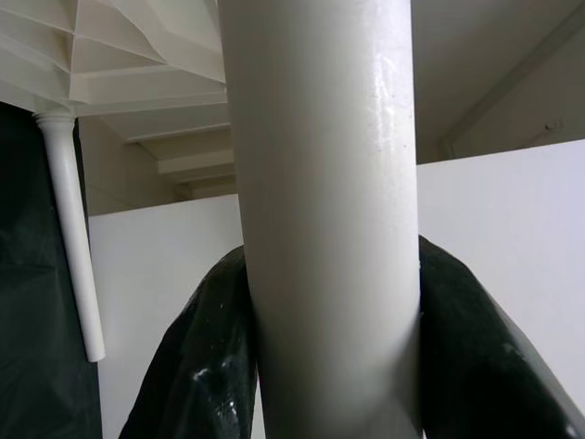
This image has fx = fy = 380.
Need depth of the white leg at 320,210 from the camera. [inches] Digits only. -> 2.3
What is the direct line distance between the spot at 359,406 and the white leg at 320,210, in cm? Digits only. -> 3.4
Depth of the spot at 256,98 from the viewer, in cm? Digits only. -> 6.0
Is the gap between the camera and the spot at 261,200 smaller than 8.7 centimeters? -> yes
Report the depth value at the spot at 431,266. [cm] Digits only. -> 7.0
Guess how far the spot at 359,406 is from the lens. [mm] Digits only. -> 63
